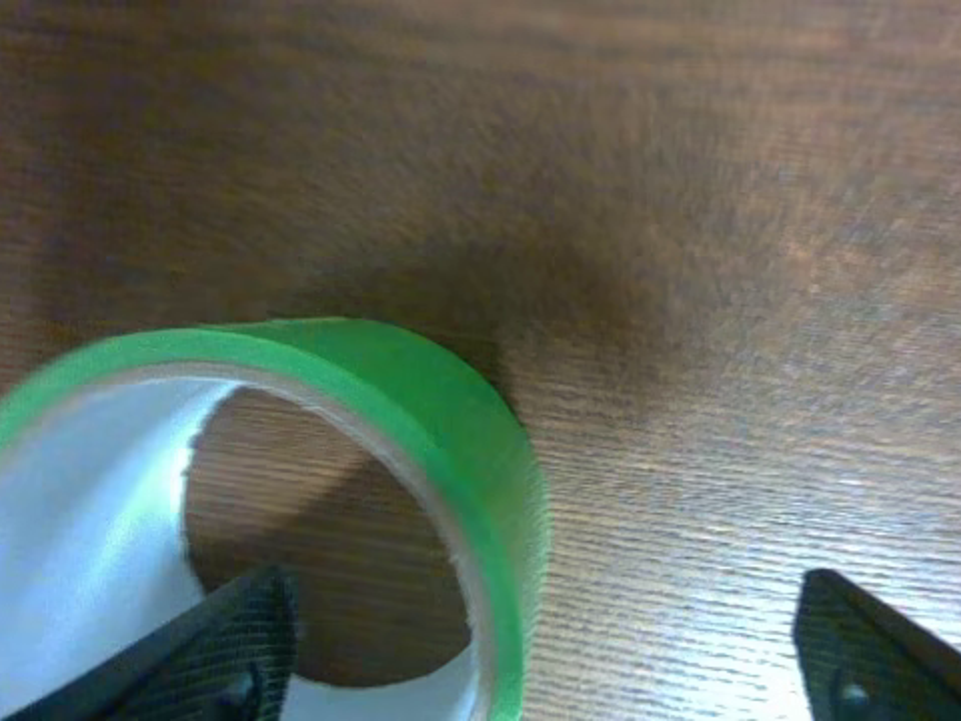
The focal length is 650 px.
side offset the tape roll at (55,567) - left by 8 centimetres
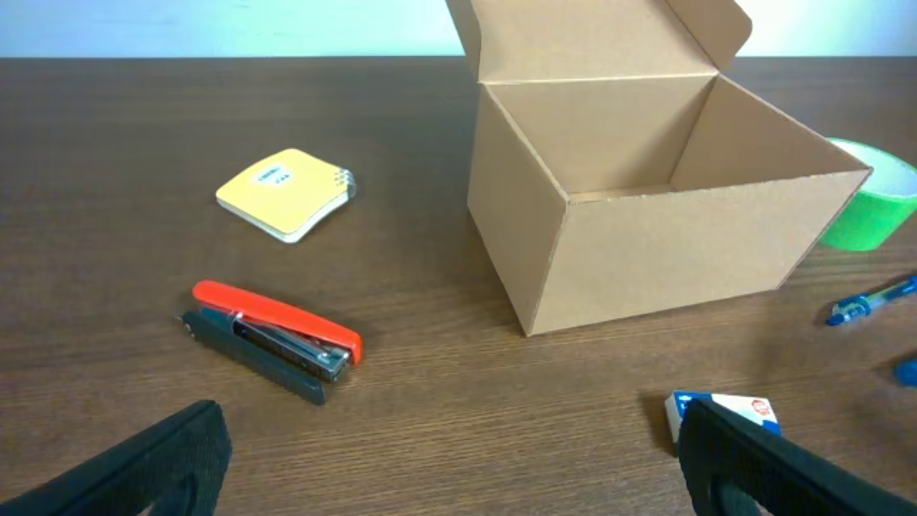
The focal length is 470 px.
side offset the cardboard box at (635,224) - right by 9 centimetres
